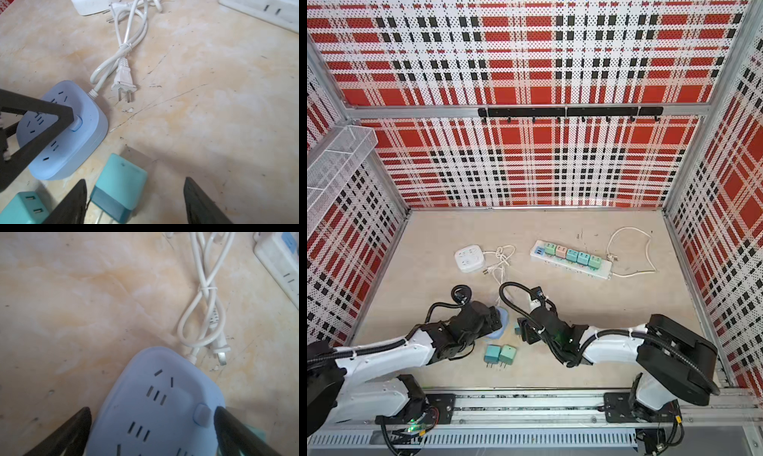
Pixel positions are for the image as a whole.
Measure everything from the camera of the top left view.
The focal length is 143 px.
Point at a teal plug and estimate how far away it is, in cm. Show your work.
Position in the image: (121, 180)
Endpoints: (98, 178), (139, 199)
Apparent size = sqrt((139 - 98)^2 + (199 - 178)^2) = 46 px
True size: about 4.2 cm
Distance from the camera = focal length * true size / apparent size = 143 * 4.2 / 46 = 13.1 cm
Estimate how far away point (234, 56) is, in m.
0.18
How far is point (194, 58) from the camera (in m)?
0.19
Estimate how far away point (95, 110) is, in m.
0.16
